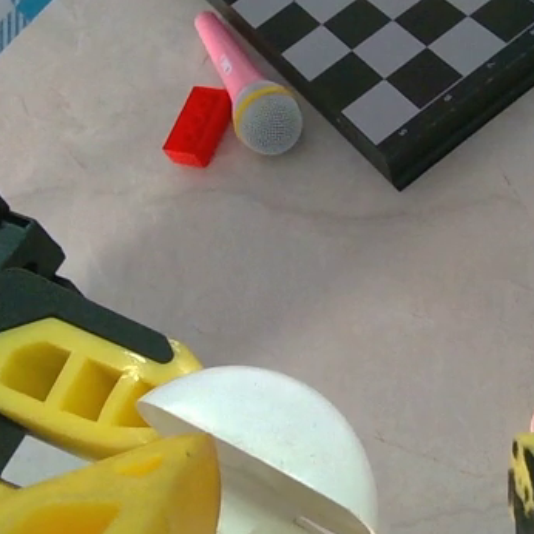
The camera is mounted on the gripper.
Which way, left or right, should the red brick @ (193, 127) be dragged across the image to reach the lid @ (275, 443)?
Right
Based on this photo, does the end effector appear right of the pink toy microphone @ (244, 96)? (Y/N)
Y
Toward the pink toy microphone @ (244, 96): does the lid @ (275, 443) go closer to the camera or farther from the camera?
Farther
The lid @ (275, 443) is the target. Does the red brick @ (193, 127) need to go farther from the camera or closer to it to reach it? Answer with one word.
Closer
Down or up in the picture: which way must the lid @ (275, 443) go to end up at the pink toy microphone @ (244, 96)?
Up
